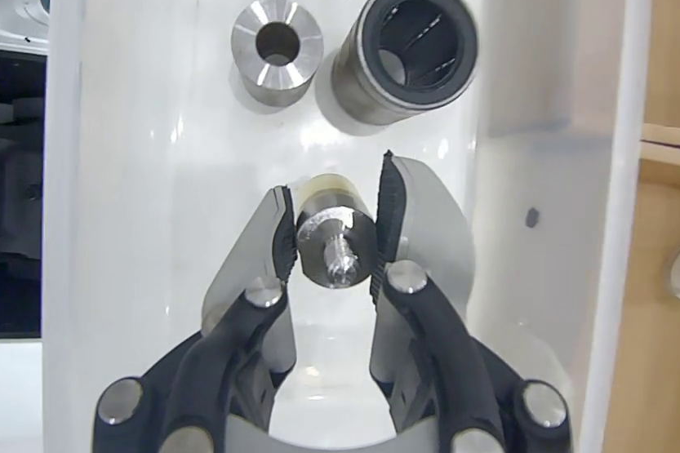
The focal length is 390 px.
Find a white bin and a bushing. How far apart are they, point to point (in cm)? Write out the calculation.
White bin: at (576, 165), depth ~ 15.6 cm
Bushing: at (275, 53), depth ~ 17.3 cm
Gap in the image plane ~ 13.6 cm
Depth gap = 17.3 - 15.6 = 1.7 cm
Total distance = sqrt(gap in the image plane**2 + depth gap**2) = sqrt(13.6**2 + 1.7**2) = 13.7 cm
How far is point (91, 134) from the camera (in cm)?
11.6
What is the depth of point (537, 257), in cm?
17.7
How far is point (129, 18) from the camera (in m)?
0.193
